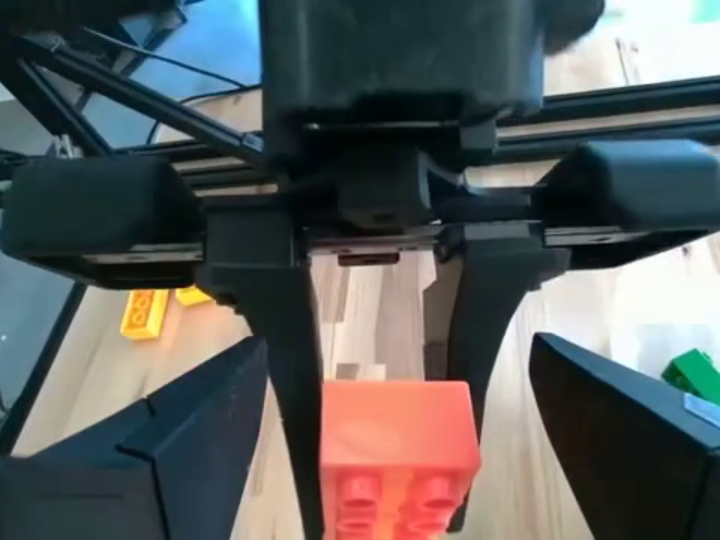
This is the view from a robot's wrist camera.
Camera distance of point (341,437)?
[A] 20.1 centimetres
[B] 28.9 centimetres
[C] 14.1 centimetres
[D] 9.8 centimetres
[D]
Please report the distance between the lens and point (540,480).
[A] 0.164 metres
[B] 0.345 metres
[B]
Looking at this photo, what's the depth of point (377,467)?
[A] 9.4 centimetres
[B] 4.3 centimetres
[A]
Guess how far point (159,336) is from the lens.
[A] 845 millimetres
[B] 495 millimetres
[B]
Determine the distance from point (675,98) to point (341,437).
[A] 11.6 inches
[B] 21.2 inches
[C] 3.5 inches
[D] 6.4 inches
[B]
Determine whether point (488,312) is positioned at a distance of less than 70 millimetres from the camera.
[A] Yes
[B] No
[B]
